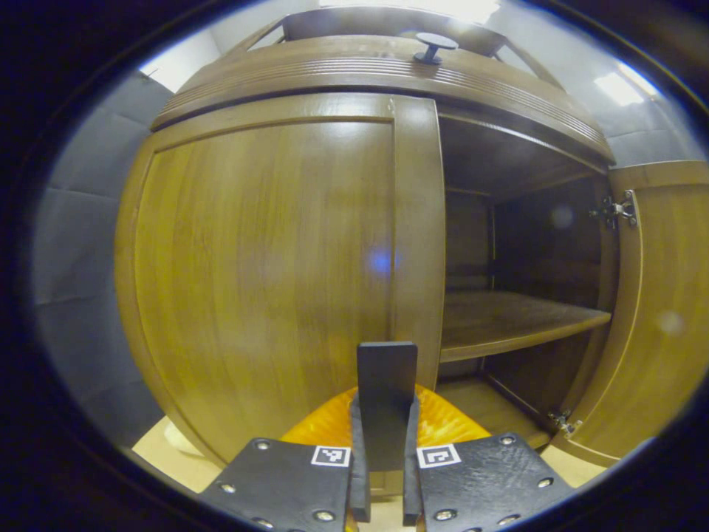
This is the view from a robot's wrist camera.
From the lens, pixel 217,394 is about 16.1 cm away.
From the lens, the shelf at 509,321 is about 24.2 cm away.
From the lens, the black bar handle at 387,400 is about 12.1 cm away.
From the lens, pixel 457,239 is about 54.1 cm away.
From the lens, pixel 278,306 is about 15.6 cm away.
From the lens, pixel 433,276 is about 15.3 cm away.
